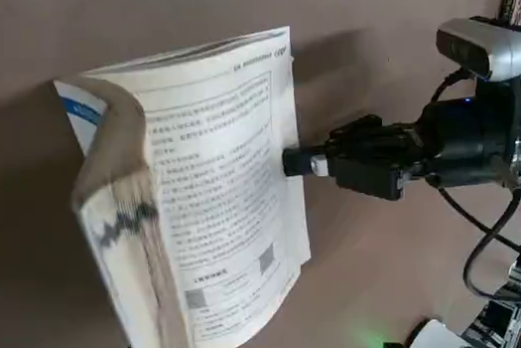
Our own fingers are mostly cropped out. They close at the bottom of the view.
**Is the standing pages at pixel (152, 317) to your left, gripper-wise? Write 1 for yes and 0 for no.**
1

